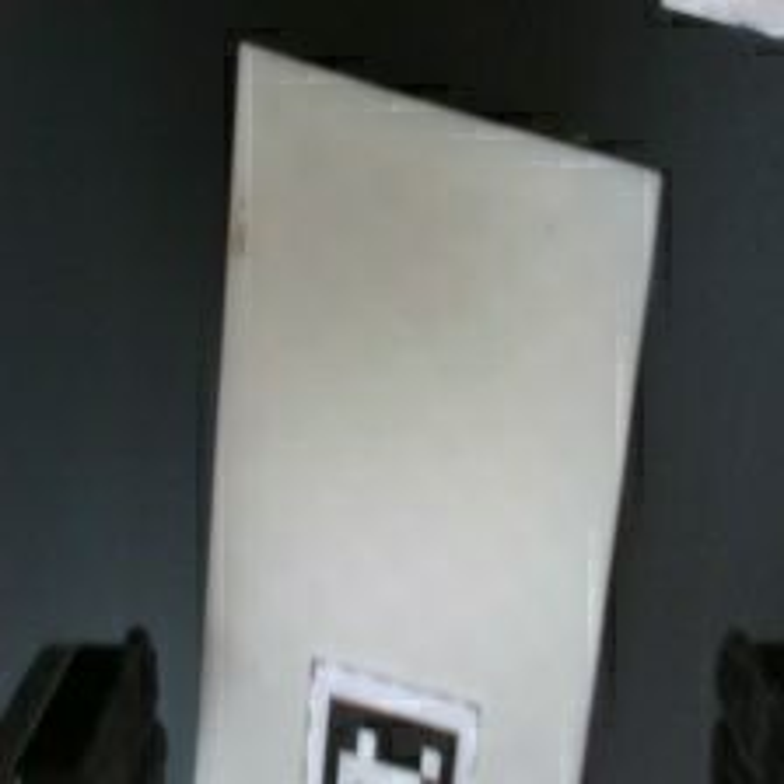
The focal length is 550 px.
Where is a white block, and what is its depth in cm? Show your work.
Pixel: (435, 316)
Edges: (217, 414), (626, 441)
Size in pixels = sqrt((626 - 217)**2 + (441 - 414)**2) = 410 px
Physical size ~ 6.1 cm
Depth = focal length * physical size / size in pixels = 550 * 6.1 / 410 = 8.2 cm
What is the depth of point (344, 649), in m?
0.086
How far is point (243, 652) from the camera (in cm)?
8.6
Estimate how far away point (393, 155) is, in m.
0.079
